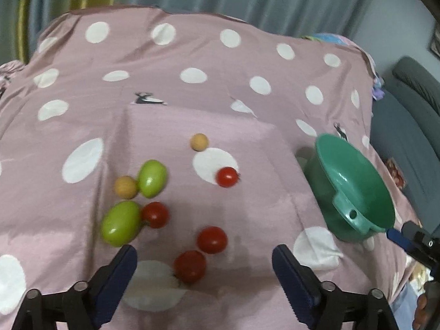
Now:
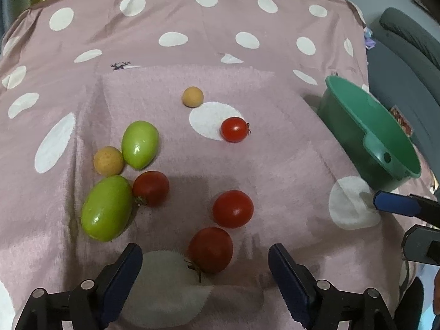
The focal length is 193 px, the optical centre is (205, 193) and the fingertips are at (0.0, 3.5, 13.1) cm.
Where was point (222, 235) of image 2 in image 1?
[200, 258]
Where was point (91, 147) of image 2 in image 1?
[113, 172]
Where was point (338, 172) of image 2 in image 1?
[307, 222]
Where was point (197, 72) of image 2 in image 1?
[207, 118]
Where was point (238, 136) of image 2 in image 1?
[229, 183]
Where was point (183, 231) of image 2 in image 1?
[173, 249]
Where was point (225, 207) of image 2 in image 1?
[207, 238]
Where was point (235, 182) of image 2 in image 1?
[219, 219]
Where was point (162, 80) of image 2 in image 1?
[177, 121]
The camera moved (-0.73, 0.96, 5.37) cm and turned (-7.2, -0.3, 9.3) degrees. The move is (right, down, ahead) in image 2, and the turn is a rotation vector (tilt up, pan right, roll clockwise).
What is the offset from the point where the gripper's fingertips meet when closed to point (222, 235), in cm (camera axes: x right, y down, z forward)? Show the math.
In image 1: (200, 258)
Lens distortion: small
Without the rotation = (200, 258) rotated by (7.2, 0.3, -9.3) degrees = (209, 232)
Disparity in x = 209 - 222 = -13 px
Pixels from centre = 209 - 205 = 4 px
Depth = (focal length * move right - pixels from centre * move ahead) / disparity = (193 * (-0.73) - 4 * 5.37) / (-13) = (-140.89 - 21.48) / (-13) = -162.37 / (-13) = 12.5 cm
Right of the camera = (x - centre x) * depth / focal length = (222 - 205) * 12.5 / 193 = 1.1 cm
Down from the camera = (y - centre y) * depth / focal length = (235 - 193) * 12.5 / 193 = 2.7 cm
Offset = (right, down, depth) - fingertips = (1.1, 2.7, 12.5) - (0.0, 3.5, 13.1) = (1.1, -0.8, -0.6) cm
Would the fingertips close on that exact spot? yes
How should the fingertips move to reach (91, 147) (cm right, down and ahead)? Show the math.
In image 1: (113, 172)
Lens distortion: too large to triangulate
Depth by eye ~ 15.1 cm
Right of the camera ~ -10.4 cm
Down from the camera ~ -4.2 cm
Offset = (right, down, depth) - fingertips = (-10.4, -4.2, 15.1) - (0.0, 3.5, 13.1) = (-10.4, -7.7, 2.0) cm
Would the fingertips close on that exact spot? no
